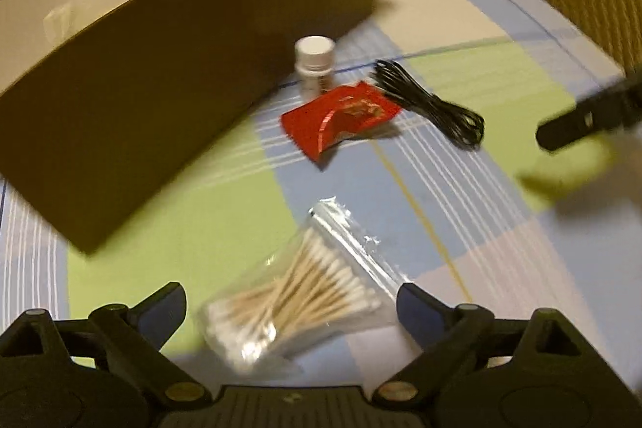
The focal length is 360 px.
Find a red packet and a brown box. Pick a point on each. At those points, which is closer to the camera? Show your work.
Red packet: at (349, 110), depth ≈ 21.9 cm
Brown box: at (94, 121), depth ≈ 15.8 cm
Comparison: 15.8 < 21.9
Closer to the camera: brown box
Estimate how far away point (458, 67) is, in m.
0.284
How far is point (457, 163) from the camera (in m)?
0.227
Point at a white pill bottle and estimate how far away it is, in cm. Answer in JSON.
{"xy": [313, 50], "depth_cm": 23.0}
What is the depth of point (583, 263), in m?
0.178
